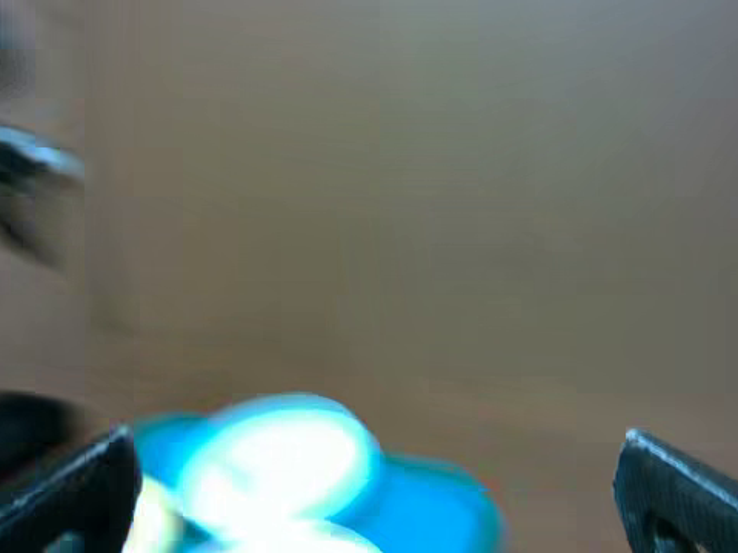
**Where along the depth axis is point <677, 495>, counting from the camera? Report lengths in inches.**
3.0 inches

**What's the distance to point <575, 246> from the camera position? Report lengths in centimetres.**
58.5 centimetres

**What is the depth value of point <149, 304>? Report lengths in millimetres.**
868 millimetres

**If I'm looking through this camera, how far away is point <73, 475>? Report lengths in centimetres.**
7.6 centimetres

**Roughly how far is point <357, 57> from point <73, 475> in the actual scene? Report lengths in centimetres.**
65.4 centimetres

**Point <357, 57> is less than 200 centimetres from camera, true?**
yes

